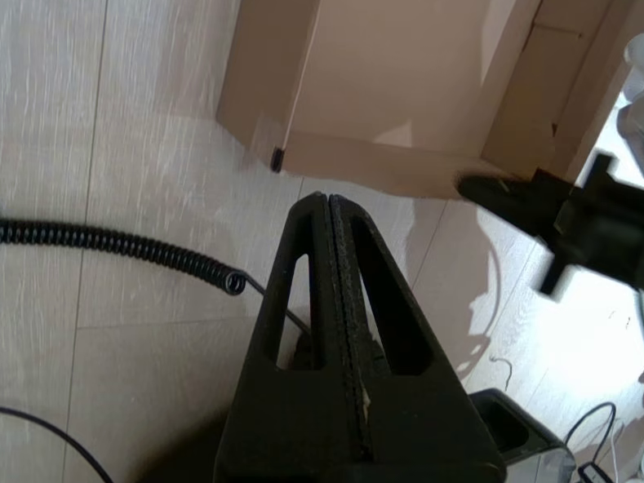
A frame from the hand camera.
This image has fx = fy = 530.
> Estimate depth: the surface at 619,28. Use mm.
About 504 millimetres.
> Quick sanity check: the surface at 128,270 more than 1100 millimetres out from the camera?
No.
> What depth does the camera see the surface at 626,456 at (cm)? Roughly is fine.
About 140 centimetres.
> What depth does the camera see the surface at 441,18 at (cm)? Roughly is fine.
About 52 centimetres.
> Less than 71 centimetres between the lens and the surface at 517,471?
Yes.
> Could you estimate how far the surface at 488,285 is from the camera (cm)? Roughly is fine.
About 77 centimetres.
